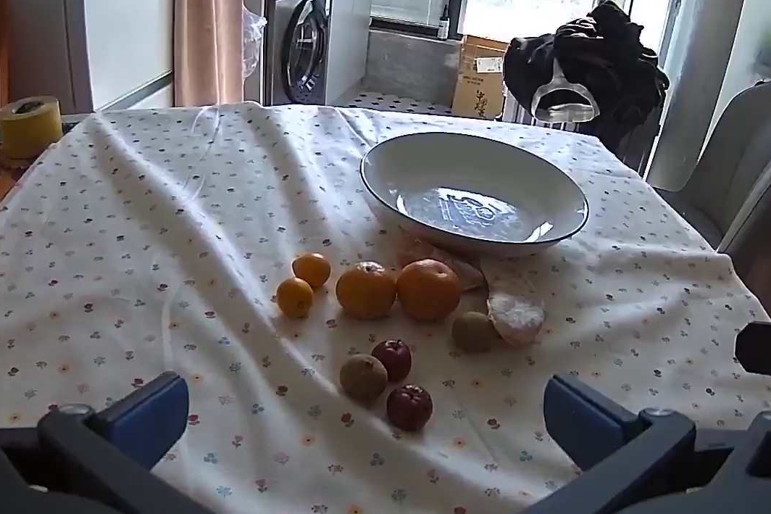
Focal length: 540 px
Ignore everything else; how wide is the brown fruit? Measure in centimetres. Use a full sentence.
The estimated width of the brown fruit is 3 cm.

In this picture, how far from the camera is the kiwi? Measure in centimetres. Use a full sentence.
Relative to the camera, the kiwi sits at a depth of 34 cm.

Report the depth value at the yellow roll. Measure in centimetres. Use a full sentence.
Looking through the camera, the yellow roll is about 51 cm away.

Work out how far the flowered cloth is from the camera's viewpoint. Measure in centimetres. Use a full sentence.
The photo places the flowered cloth at a depth of 37 cm.

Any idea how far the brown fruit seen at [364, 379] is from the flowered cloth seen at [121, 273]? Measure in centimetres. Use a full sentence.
Taking depth into account, the brown fruit and the flowered cloth are 20 cm apart.

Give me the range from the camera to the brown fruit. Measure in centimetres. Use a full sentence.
The distance between the camera and the brown fruit comes out to 30 cm.

